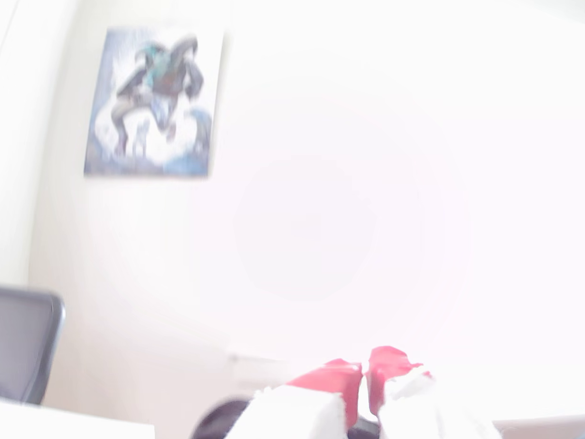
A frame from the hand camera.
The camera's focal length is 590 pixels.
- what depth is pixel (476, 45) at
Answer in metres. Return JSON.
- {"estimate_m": 1.711}
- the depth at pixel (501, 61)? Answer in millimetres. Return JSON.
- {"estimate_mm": 1706}
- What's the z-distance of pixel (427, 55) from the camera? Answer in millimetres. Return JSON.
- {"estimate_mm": 1697}
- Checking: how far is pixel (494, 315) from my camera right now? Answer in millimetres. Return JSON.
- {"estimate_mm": 1597}
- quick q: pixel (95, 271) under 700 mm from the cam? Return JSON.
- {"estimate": false}
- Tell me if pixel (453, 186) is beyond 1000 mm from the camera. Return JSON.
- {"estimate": true}
